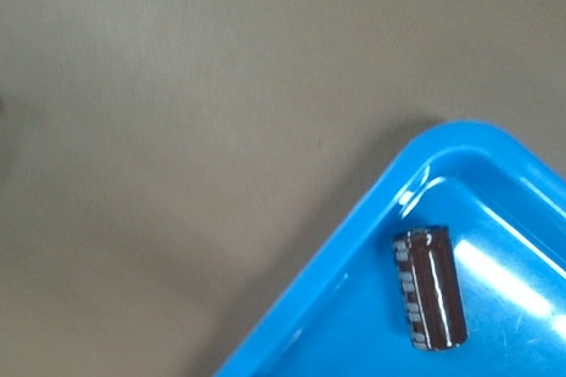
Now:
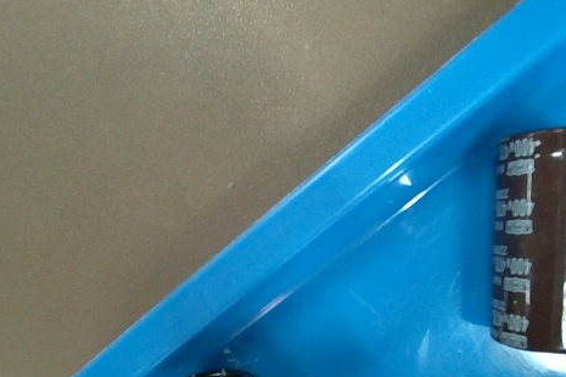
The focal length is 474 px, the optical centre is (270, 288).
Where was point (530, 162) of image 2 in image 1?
[405, 253]
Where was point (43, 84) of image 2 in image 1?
[115, 246]
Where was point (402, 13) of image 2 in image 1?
[322, 171]
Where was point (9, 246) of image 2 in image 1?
[113, 346]
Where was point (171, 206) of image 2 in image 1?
[210, 303]
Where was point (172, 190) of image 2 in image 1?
[209, 294]
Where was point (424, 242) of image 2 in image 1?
[364, 296]
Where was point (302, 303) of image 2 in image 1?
[301, 345]
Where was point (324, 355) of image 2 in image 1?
[321, 372]
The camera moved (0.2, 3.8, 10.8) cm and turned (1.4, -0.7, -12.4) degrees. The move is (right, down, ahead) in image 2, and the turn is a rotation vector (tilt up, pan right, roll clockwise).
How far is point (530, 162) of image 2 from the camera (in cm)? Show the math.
In image 1: (405, 253)
Lens distortion: small
Corrected for the turn = (405, 253) rotated by (-1.4, 0.7, 12.4) degrees = (414, 295)
Disparity in y = 295 − 162 = 133 px
Pixels from centre = 295 − 288 = 7 px
Depth = (focal length × move down − pixels from centre × move ahead) / disparity = (474 × 3.8 − 7 × 10.8) / 133 = (1801.2 − 75.6) / 133 = 1725.6 / 133 = 13.0 cm
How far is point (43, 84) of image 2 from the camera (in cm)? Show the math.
In image 1: (115, 246)
Lens distortion: small
Corrected for the turn = (115, 246) rotated by (-1.4, 0.7, 12.4) degrees = (133, 226)
Disparity in y = 226 − 84 = 142 px
Pixels from centre = 226 − 288 = -62 px
Depth = (focal length × move down − pixels from centre × move ahead) / disparity = (474 × 3.8 − (-62) × 10.8) / 142 = (1801.2 − (-669.6)) / 142 = 2470.8 / 142 = 17.4 cm
